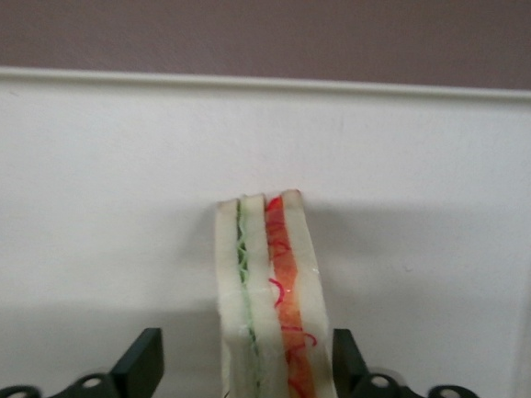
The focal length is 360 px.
**Question:** gripper-frame offset to the tray at column 99, row 184 (centimetres)?
**Answer:** 8.7cm to the left, 6.9cm up and 4.8cm forward

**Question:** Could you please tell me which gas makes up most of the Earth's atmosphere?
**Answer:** Nitrogen makes up most of the Earth's atmosphere.

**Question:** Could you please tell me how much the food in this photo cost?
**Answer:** I'm sorry, but I can't tell its price from the photo.

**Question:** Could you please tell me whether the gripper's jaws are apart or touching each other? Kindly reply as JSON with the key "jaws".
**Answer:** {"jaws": "apart"}

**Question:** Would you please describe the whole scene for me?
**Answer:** A layered item that looks like a sandwich, with pale bread and green and reddish-orange fillings, rests on a white surface with a raised edge. Two black gripper jaws reach in from the bottom of the view, one on either side of it. Beyond the white edge, there is a plain brownish area at the top.

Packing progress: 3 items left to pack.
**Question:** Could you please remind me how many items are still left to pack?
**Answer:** There are 3 items left to pack.

